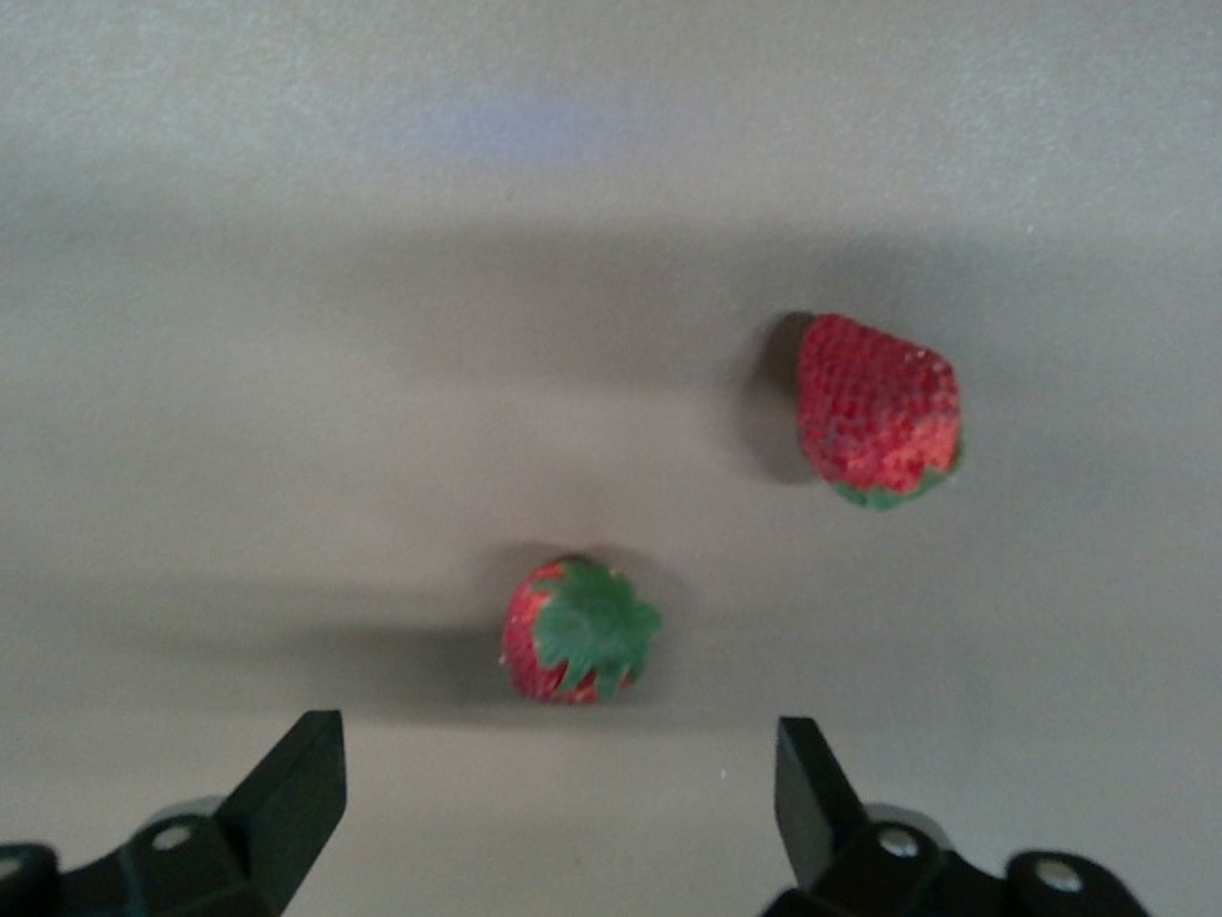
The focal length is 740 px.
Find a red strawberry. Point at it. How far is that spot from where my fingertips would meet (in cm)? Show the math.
Where the fingertips would meet: at (567, 730), depth ≈ 16.4 cm
Red strawberry: at (881, 396), depth ≈ 13.7 cm
Ahead = object depth - fingertip depth = 13.7 - 16.4 = -2.7 cm
Right of the fingertips ≈ 6.0 cm
Down from the fingertips ≈ -7.2 cm
Total distance = √(ahead² + right² + down²) = √((-2.7)² + 6.0² + (-7.2)²) = 9.8 cm
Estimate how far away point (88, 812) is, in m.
0.183
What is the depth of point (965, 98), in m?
0.140
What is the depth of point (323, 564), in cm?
16.4
